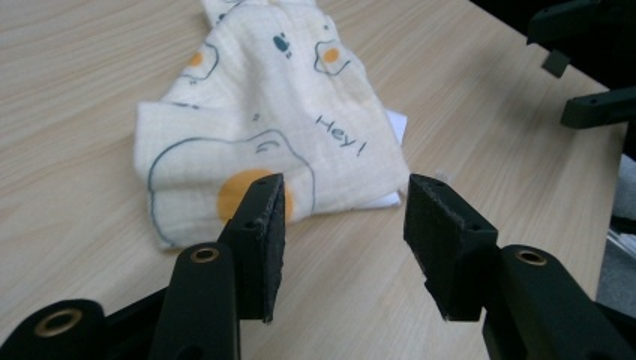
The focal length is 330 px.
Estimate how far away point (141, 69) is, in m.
0.201
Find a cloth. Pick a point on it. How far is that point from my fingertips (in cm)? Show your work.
Where the fingertips would meet: at (345, 201), depth ≈ 11.4 cm
Cloth: at (278, 128), depth ≈ 16.2 cm
Forward = object depth - fingertip depth = 16.2 - 11.4 = 4.8 cm
Right of the fingertips ≈ -2.9 cm
Down from the fingertips ≈ -3.3 cm
Distance = √(forward² + right² + down²) = √(4.8² + (-2.9)² + (-3.3)²) = 6.5 cm
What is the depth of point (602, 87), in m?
0.331
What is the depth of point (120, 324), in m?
0.060
